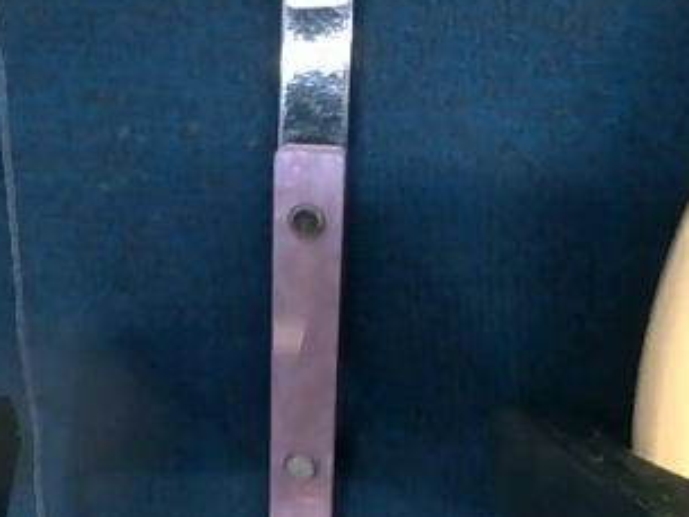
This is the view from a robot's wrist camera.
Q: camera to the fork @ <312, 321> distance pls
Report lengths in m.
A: Looks like 0.151 metres.
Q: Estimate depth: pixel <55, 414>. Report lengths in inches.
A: About 6.7 inches from the camera.
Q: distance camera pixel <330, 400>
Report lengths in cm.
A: About 15.4 centimetres.
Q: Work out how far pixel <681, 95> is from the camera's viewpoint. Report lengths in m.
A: I'd estimate 0.135 metres.
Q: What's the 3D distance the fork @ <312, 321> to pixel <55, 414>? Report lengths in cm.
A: Close to 5.8 centimetres.
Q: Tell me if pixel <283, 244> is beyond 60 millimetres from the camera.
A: Yes
